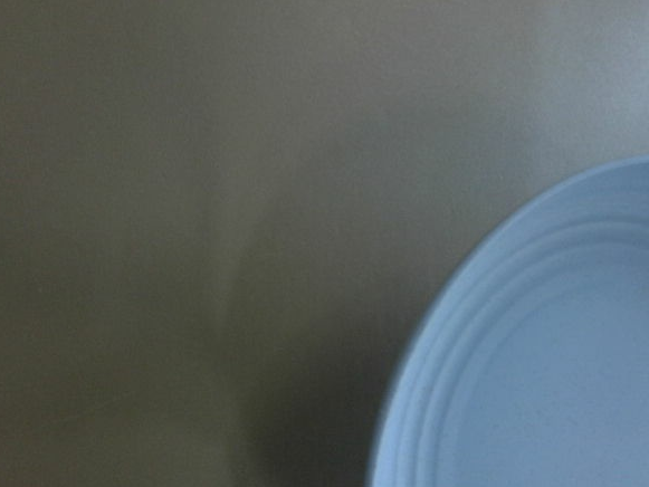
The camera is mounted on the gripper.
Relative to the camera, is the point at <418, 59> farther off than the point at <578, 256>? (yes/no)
yes

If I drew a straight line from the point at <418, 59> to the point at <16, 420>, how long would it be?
Looks like 20.4 centimetres.

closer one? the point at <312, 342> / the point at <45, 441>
The point at <45, 441> is closer to the camera.

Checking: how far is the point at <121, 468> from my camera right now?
It's 17.5 centimetres away.

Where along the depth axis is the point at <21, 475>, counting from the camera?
Maybe 16.5 centimetres.

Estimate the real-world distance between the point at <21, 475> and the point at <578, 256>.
Around 20.6 centimetres, point to point.

